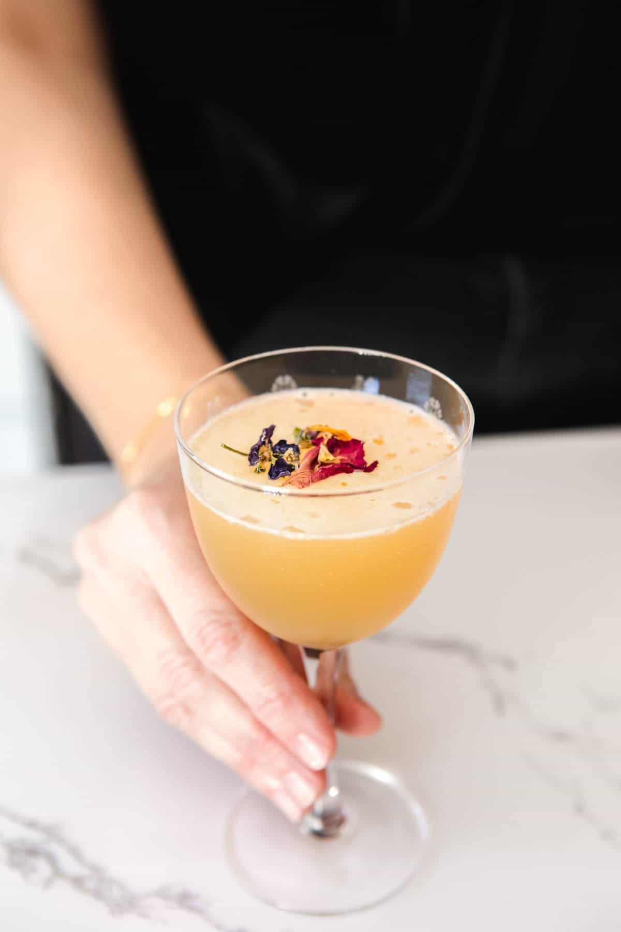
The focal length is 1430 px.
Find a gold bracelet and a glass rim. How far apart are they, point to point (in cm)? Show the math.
Gold bracelet: pixel (147, 432), depth ≈ 50.4 cm
Glass rim: pixel (306, 491), depth ≈ 35.8 cm
Gap in the image plane ≈ 5.9 cm
Depth gap = 50.4 − 35.8 = 14.6 cm
Distance = √(gap in the image plane² + depth gap²) = √(5.9² + 14.6²) = 15.7 cm
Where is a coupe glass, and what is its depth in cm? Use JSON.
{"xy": [356, 608], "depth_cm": 39.0}
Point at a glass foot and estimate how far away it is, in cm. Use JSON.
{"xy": [333, 859], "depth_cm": 43.5}
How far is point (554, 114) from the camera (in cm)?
66.0
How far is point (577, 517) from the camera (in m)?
0.565
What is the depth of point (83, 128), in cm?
56.5
